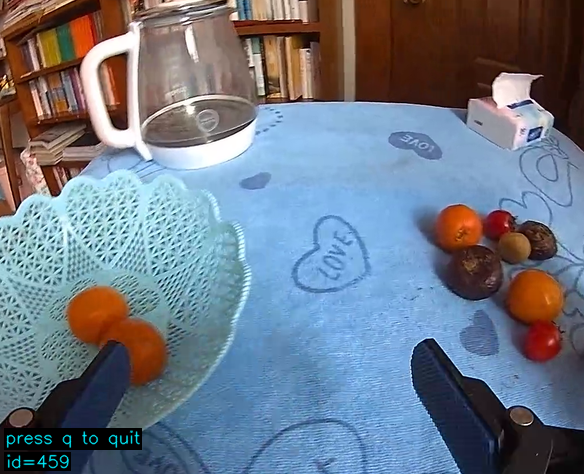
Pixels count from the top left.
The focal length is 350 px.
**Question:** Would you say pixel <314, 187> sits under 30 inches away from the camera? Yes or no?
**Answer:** Yes

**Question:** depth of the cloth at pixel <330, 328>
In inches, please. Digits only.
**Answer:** 8.6

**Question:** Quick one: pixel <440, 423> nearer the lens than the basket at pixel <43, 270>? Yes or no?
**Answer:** Yes

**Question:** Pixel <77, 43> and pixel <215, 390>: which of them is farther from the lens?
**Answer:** pixel <77, 43>

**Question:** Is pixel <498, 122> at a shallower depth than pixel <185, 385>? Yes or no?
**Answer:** No

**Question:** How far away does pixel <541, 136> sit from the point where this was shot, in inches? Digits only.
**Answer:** 16.8

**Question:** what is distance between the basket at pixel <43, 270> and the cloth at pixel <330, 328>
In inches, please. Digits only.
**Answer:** 8.7

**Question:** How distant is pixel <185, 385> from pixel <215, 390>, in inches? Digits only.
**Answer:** 1.6

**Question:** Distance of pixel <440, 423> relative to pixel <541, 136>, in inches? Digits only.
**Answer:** 20.7

